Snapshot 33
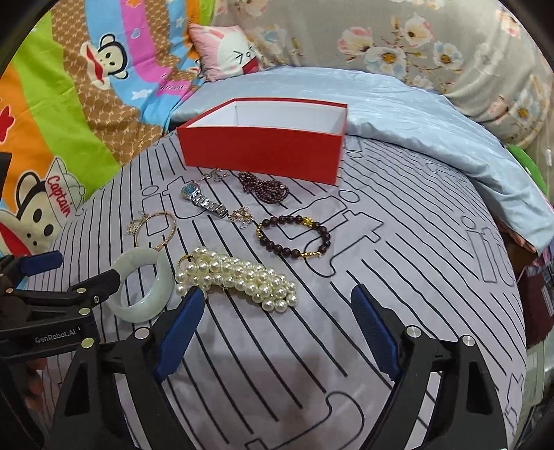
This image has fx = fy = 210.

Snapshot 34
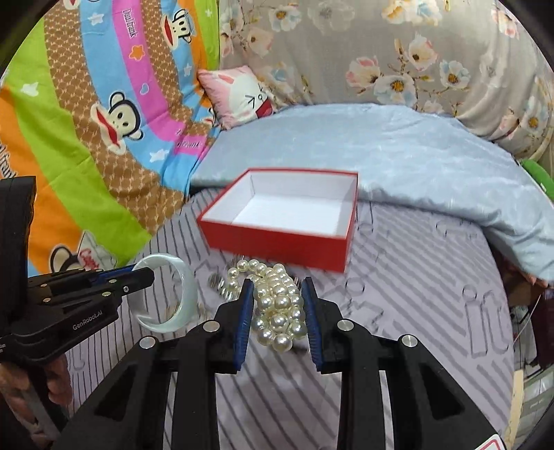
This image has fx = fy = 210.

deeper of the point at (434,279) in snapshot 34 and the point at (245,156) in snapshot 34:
the point at (245,156) in snapshot 34
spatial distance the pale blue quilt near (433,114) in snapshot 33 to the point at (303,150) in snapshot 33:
64 cm
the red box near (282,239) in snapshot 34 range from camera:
27 cm
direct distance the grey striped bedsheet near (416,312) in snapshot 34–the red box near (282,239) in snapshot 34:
20 cm
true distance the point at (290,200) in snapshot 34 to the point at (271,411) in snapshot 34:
37 cm
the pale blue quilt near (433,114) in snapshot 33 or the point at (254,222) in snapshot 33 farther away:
the pale blue quilt near (433,114) in snapshot 33
